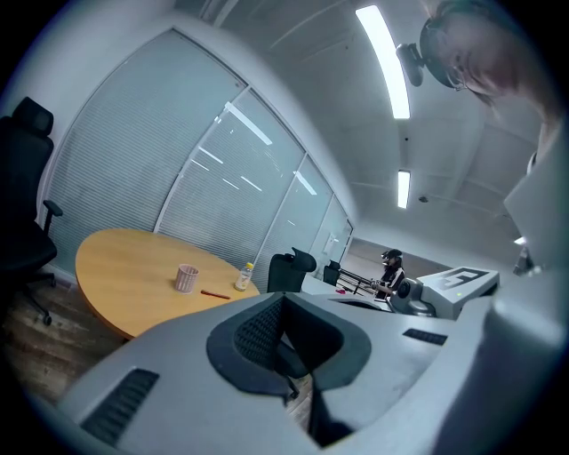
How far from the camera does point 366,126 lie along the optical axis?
182.8 centimetres

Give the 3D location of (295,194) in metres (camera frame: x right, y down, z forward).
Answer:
(0.157, -0.468, 1.785)

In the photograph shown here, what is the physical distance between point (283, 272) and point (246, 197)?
2.717 feet

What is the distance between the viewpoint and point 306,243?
226.3 centimetres

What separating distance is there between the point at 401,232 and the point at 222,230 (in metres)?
4.465

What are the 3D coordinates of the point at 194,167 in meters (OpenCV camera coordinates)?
(-0.736, -0.502, 0.927)

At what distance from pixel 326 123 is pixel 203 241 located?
2.488 m

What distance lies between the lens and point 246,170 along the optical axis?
1.250 metres

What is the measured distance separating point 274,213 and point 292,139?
3.172 feet

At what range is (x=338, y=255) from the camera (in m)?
3.546

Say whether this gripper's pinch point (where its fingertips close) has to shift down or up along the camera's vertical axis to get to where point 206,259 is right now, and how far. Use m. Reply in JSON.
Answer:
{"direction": "down", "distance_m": 0.179}

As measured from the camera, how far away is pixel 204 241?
1149 mm

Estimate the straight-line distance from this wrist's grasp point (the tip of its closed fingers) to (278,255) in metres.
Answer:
0.856

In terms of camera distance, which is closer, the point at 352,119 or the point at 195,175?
the point at 195,175

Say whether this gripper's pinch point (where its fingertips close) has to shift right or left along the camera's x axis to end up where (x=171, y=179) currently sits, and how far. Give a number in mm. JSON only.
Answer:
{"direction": "left", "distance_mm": 885}

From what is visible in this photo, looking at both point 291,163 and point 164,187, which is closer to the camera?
point 164,187

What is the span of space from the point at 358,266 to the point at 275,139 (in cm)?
525.1

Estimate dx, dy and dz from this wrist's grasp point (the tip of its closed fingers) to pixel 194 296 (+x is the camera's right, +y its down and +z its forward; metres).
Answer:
(-0.380, 0.228, 0.351)

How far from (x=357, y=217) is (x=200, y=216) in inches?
159.29

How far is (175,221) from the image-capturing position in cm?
93.5

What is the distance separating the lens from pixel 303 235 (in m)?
2.143

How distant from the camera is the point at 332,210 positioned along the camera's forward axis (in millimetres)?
2613

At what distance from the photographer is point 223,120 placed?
0.946 metres

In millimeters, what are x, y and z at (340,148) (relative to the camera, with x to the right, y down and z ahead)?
(1121, -1575, 2305)

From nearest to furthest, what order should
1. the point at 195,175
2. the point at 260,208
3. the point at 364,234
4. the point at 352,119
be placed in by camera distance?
the point at 195,175 < the point at 260,208 < the point at 352,119 < the point at 364,234

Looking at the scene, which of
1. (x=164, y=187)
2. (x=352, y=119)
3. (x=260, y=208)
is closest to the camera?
(x=164, y=187)

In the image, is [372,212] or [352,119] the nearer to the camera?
[352,119]
